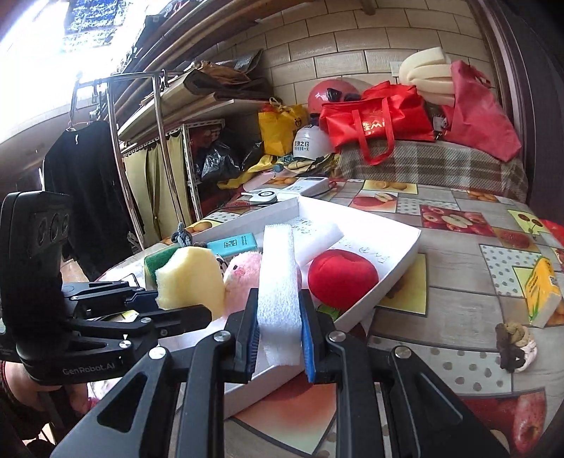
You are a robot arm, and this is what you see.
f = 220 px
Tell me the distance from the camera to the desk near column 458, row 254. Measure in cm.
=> 23.8 centimeters.
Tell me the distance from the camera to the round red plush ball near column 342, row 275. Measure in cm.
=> 17.4 centimeters.
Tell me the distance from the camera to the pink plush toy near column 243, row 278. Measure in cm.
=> 17.5 centimeters.
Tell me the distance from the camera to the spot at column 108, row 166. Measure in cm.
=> 67.3 centimeters.
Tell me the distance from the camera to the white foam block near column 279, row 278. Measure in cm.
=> 11.3 centimeters.
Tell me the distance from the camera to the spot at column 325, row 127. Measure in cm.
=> 76.4 centimeters.
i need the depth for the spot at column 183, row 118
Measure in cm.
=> 88.9 centimeters.
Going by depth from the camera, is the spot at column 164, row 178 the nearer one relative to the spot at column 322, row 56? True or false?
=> False.
